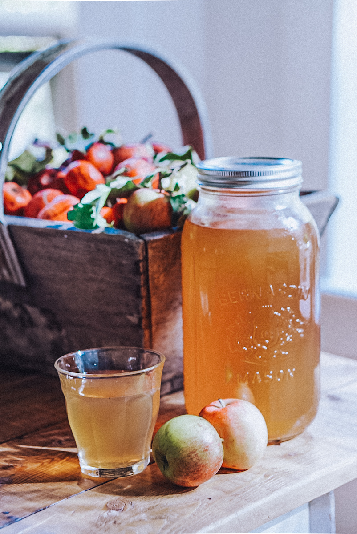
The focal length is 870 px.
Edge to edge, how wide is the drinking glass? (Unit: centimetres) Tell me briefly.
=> My estimate is 7.4 centimeters.
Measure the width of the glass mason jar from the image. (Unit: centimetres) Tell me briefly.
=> It measures about 11.3 centimeters.
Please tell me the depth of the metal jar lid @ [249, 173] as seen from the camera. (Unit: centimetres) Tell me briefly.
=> Close to 68.8 centimeters.
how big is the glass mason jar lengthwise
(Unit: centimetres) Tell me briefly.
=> My estimate is 23.7 centimeters.
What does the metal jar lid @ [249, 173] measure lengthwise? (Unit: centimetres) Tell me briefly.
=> around 8.3 centimeters
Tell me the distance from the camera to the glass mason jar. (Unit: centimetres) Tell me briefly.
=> Roughly 71.4 centimeters.
